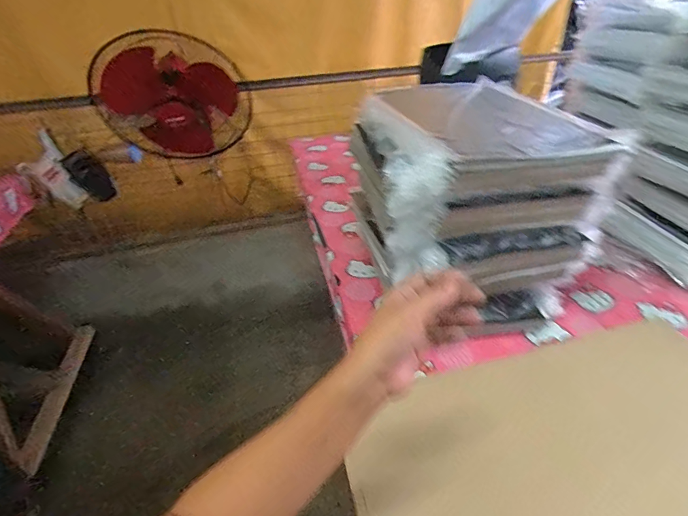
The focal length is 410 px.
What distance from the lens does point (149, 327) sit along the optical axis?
5.730 feet

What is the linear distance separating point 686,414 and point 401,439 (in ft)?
1.40

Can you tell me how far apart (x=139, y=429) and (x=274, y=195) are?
1.04 m

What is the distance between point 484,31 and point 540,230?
68.3 cm

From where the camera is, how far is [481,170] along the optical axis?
0.53m

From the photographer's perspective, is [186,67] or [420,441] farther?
[186,67]

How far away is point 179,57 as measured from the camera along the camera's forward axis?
1278 millimetres

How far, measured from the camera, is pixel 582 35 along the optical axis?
44.54 inches

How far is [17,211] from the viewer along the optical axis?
162.5 centimetres

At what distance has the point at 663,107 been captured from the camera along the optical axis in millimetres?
813

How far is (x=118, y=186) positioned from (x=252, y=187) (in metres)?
0.50

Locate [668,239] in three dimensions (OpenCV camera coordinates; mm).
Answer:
(688, -39, 803)

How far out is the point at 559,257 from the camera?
653 mm

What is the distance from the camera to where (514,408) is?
2.078 feet

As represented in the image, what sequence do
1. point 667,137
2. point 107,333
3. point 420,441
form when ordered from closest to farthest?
1. point 420,441
2. point 667,137
3. point 107,333

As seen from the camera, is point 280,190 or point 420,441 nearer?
point 420,441

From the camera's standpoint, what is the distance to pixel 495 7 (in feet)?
3.22

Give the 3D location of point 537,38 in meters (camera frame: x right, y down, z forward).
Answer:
(1.015, -1.148, 2.043)

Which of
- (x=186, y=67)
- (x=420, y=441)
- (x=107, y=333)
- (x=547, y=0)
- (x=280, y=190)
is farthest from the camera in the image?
(x=280, y=190)

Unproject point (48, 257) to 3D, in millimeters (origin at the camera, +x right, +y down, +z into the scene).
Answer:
(-1144, -1, 1689)

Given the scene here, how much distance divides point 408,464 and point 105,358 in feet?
4.59

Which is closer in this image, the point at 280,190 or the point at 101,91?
the point at 101,91

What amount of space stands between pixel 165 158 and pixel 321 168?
1.891 ft
